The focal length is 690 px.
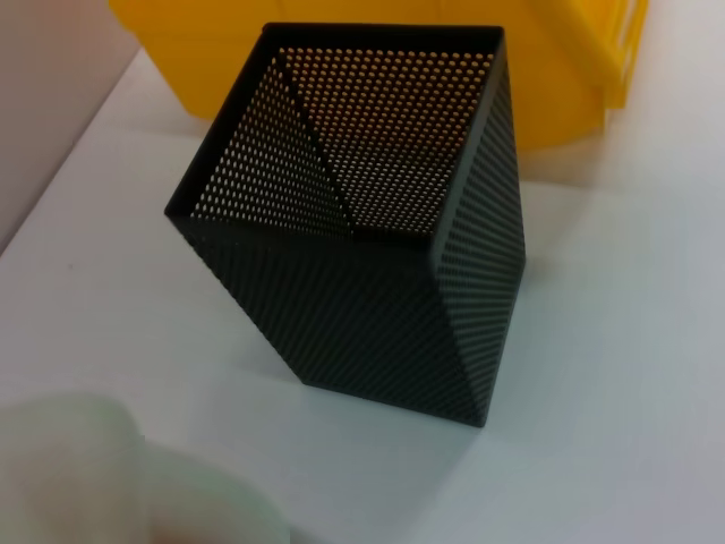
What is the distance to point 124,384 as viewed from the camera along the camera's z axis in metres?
0.284

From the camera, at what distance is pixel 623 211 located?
26.7cm

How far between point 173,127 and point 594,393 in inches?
9.74

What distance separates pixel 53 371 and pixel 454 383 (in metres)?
0.183

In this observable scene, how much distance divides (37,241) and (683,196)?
29.2 cm

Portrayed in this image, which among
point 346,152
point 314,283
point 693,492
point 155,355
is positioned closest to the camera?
point 314,283

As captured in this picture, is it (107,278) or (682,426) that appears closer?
(682,426)

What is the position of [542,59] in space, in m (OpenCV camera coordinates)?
(0.063, -0.073, 0.235)

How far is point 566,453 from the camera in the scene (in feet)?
0.736

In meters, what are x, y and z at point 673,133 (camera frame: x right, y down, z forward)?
(0.128, -0.057, 0.280)

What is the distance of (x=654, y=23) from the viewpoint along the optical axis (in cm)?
31.3

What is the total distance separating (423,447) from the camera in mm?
237

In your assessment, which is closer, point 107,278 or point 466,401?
point 466,401

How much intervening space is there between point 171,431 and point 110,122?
0.192 metres

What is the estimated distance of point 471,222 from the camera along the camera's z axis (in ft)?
0.582

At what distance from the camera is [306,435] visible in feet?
0.823

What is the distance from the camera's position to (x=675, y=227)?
257 millimetres

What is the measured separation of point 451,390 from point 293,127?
3.89 inches

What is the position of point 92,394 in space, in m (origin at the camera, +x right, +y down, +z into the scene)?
(-0.108, 0.049, 0.286)

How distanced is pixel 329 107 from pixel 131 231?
147 millimetres

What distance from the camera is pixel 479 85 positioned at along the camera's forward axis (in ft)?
0.644

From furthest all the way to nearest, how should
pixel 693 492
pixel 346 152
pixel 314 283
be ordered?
pixel 346 152 > pixel 693 492 > pixel 314 283

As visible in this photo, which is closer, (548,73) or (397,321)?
(397,321)
